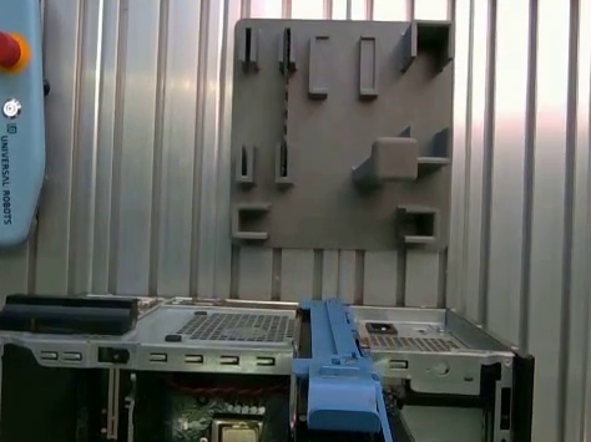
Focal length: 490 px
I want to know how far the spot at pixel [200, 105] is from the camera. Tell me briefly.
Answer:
The spot at pixel [200, 105] appears at a camera distance of 474mm.
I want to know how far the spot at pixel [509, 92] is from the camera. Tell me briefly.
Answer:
The spot at pixel [509, 92] appears at a camera distance of 469mm.
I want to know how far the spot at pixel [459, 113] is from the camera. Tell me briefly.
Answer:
The spot at pixel [459, 113] appears at a camera distance of 470mm.
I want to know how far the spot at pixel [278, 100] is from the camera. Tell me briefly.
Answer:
The spot at pixel [278, 100] appears at a camera distance of 464mm.
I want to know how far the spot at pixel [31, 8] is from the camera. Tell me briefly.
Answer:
The spot at pixel [31, 8] appears at a camera distance of 437mm.
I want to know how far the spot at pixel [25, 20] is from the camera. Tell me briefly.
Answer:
The spot at pixel [25, 20] appears at a camera distance of 436mm.
